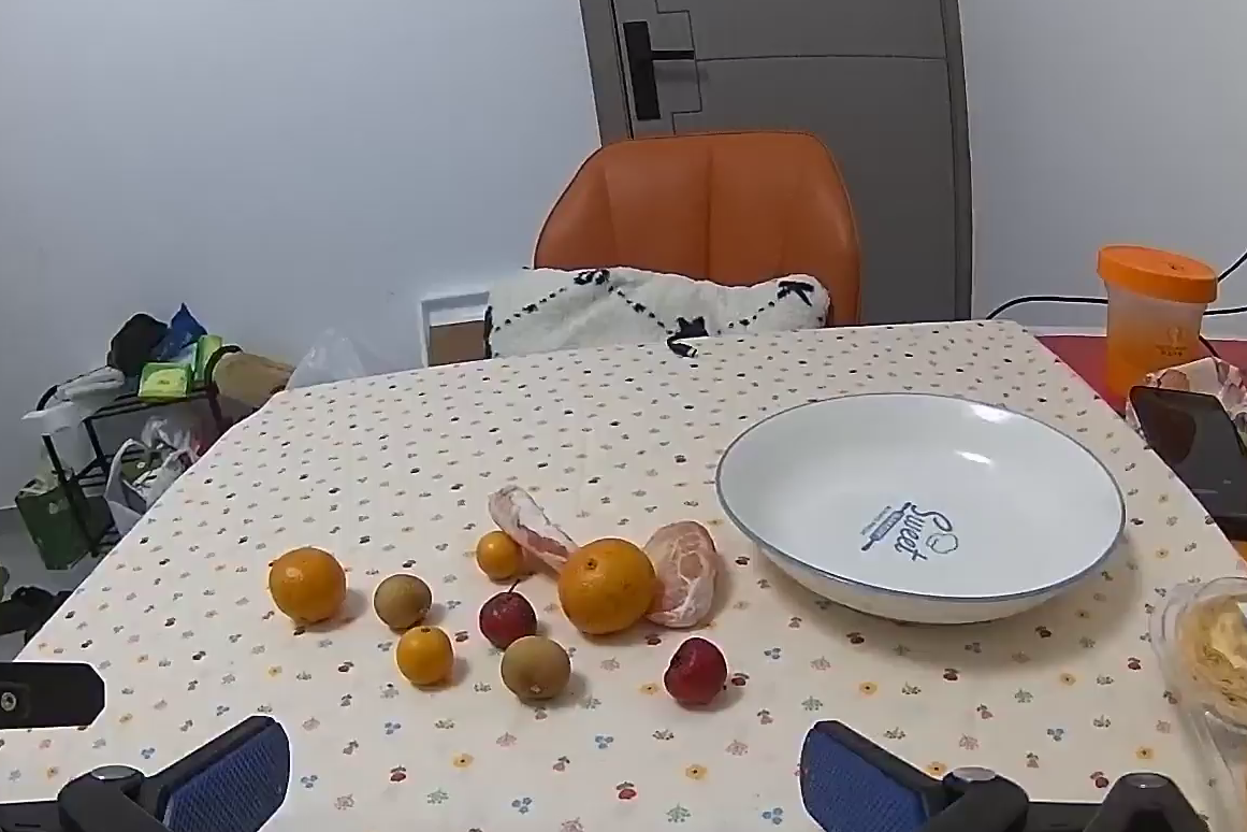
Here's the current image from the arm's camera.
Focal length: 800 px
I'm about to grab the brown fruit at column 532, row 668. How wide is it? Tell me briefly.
About 2.7 cm, judging by the image.
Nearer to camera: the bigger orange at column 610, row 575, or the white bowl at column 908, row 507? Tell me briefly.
The bigger orange.
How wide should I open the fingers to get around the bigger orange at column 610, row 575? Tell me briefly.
4.2 cm, roughly.
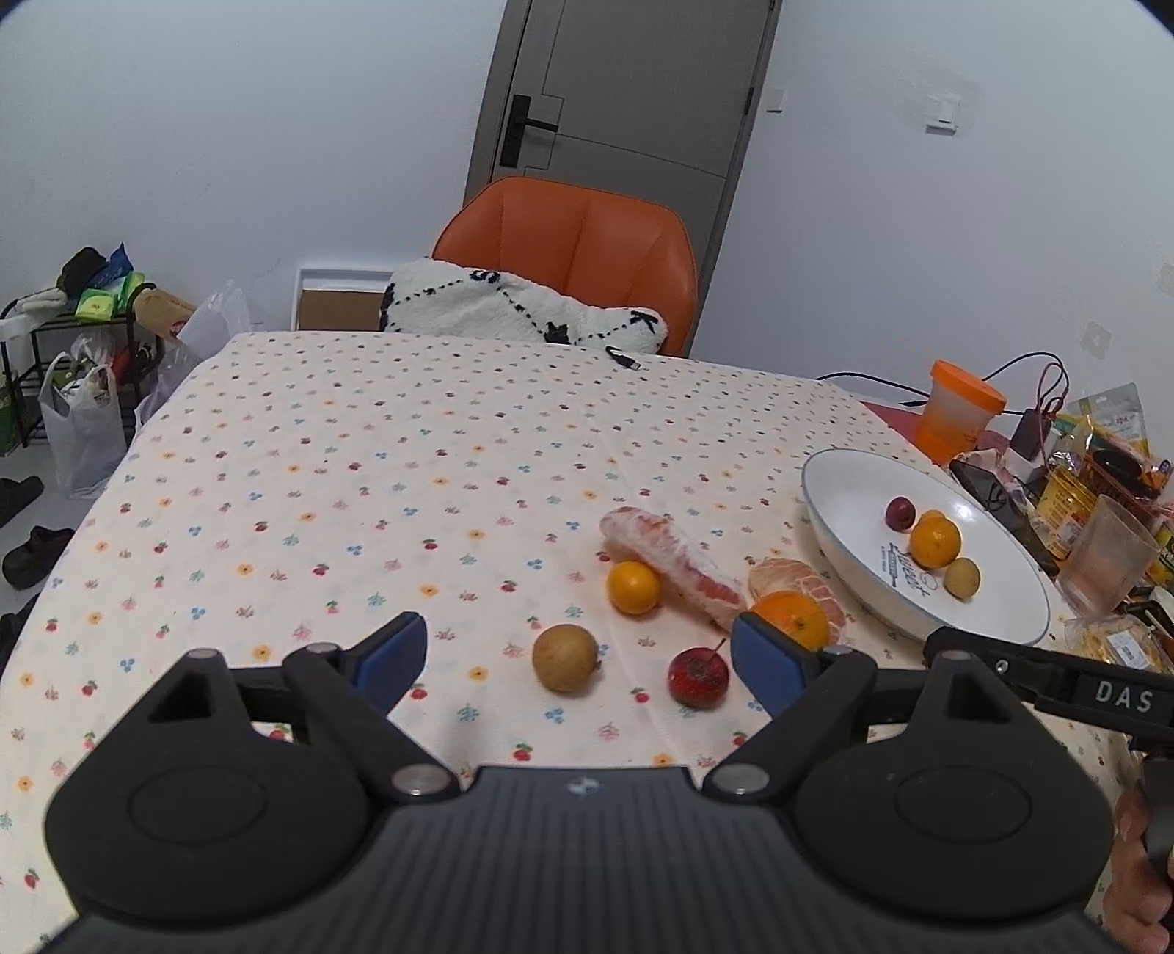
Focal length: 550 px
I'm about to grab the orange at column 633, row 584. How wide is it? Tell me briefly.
About 2.4 cm, judging by the image.
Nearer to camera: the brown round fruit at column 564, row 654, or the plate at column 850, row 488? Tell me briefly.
The brown round fruit.
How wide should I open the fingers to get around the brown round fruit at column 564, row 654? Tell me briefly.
2.5 cm, roughly.
